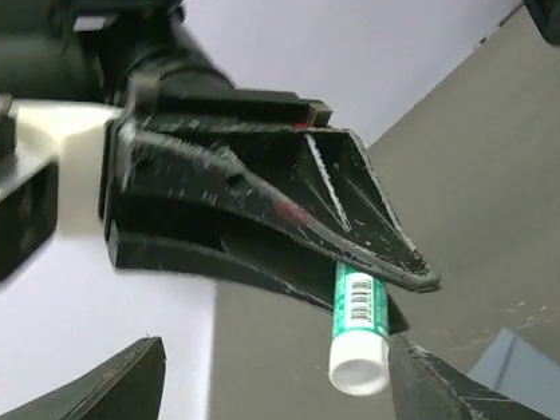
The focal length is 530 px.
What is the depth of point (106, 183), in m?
0.206
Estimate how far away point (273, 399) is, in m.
0.736
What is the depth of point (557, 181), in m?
0.505
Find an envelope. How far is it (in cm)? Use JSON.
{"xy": [535, 383], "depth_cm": 43.9}
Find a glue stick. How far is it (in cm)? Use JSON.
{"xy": [358, 324], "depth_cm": 17.3}
